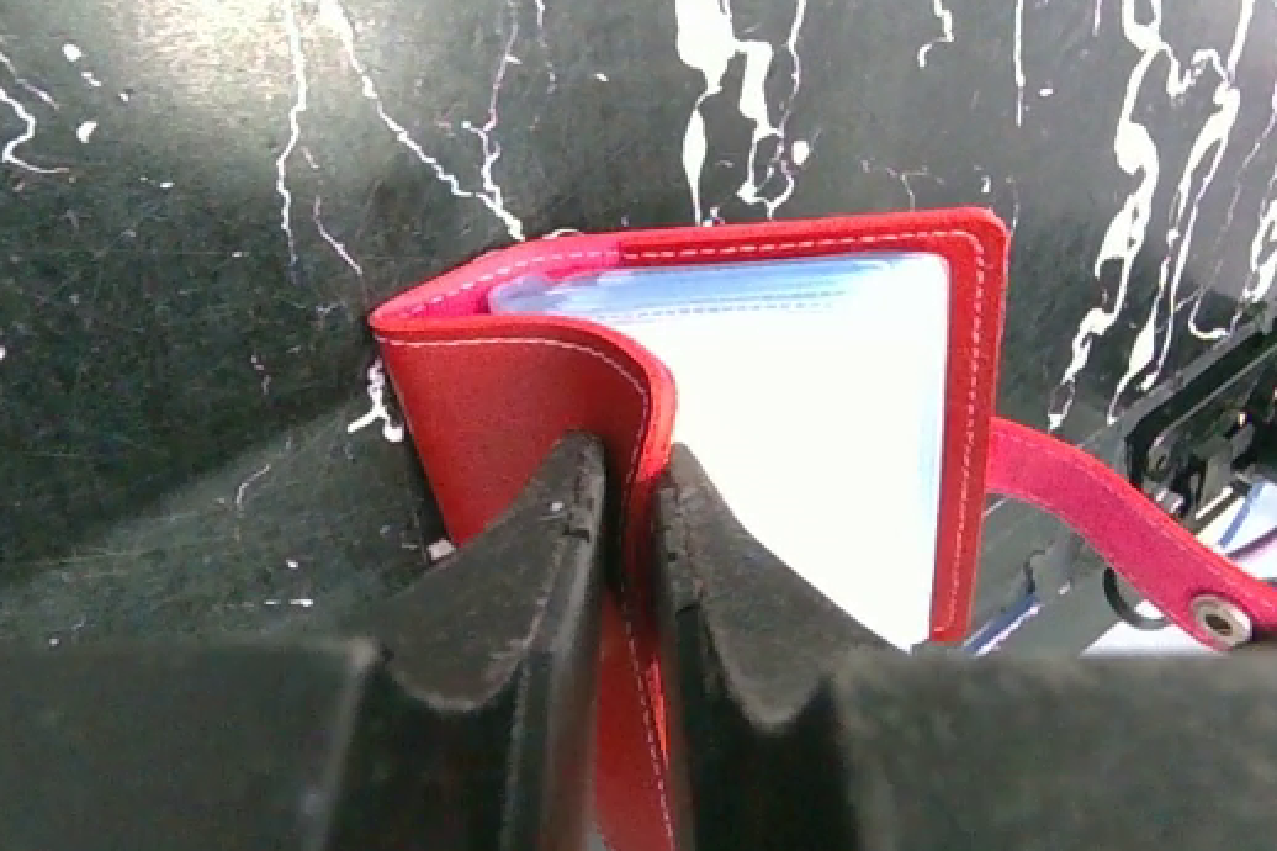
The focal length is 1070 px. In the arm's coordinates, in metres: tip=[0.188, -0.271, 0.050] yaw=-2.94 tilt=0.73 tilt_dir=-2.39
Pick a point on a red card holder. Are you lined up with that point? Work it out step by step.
Red card holder: pixel (504, 378)
Spot straight below the gripper: (487, 343)
Gap right in the picture ≈ -0.010 m
Gap up in the picture ≈ 0.009 m (measured parallel to the ground, though from here the point appears below the landing spot)
Picture right, in the arm's axes = (cos(yaw), sin(yaw)) = (cos(-2.94), sin(-2.94)) = (-0.980, -0.200)
Picture up, in the arm's axes = (-sin(yaw), cos(yaw)) = (0.200, -0.980)
Move = gap right × picture right + gap up × picture up = -0.010 × (-0.980, -0.200) + 0.009 × (0.200, -0.980) = (0.012, -0.007) m
Goal = tip + move = (0.188, -0.271) + (0.012, -0.007) = (0.200, -0.278) m
Length of the move = √(0.012² + (-0.007)²) = 0.014 m
Lined up (within 0.02 m)? 0.014 < 0.02, so yes
